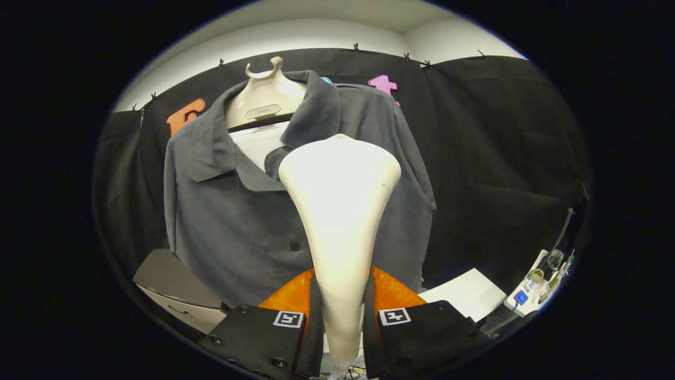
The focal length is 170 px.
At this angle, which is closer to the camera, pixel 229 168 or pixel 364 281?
pixel 364 281

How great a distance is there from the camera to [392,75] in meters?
0.805

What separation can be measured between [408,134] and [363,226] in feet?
0.585

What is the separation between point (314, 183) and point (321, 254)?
0.056m

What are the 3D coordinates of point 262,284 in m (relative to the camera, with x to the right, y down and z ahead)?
(-0.136, 0.180, 0.223)

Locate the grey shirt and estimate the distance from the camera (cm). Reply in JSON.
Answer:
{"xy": [237, 211], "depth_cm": 19.6}

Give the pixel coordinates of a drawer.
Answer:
[174,290]

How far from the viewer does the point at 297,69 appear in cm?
67.4

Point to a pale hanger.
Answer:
(263,100)

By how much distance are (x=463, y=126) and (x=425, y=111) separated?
29.4 centimetres

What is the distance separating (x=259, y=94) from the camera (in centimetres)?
18.6

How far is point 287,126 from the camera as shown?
0.186 metres

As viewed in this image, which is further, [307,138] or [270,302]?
[307,138]

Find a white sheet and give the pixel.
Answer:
(464, 293)

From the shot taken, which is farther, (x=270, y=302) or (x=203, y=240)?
(x=203, y=240)

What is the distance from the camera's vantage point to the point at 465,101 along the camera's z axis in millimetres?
691

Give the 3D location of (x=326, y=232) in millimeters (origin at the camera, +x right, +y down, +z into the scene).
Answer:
(-10, 31, 110)

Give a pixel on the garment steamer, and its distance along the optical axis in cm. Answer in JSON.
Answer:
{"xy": [340, 221], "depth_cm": 11.0}

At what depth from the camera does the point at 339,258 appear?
106 mm

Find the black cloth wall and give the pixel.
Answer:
(490, 158)

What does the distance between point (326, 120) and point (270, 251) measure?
0.714 feet

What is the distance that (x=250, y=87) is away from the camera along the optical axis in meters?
0.182

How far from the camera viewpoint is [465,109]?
717 mm
